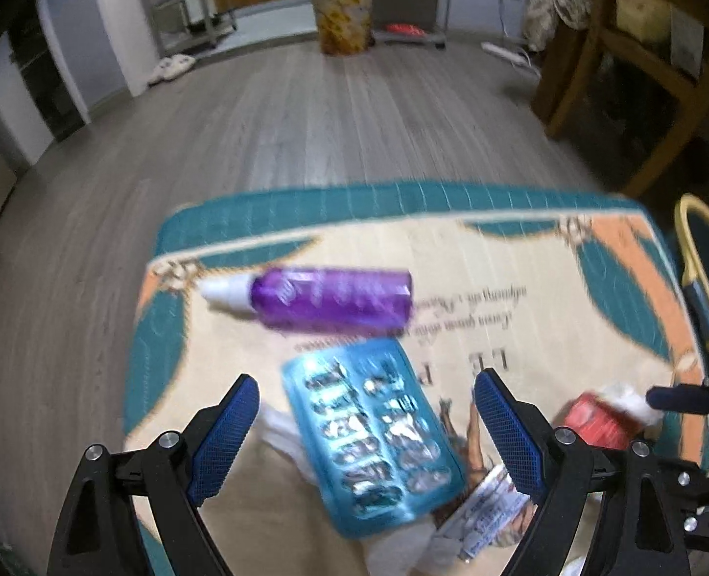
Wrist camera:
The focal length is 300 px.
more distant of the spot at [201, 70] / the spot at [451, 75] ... The spot at [201, 70].
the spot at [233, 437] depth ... 0.088 metres.
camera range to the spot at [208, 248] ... 0.204 metres.
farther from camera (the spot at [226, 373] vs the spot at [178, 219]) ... The spot at [178, 219].
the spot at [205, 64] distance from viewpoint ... 1.070 metres.
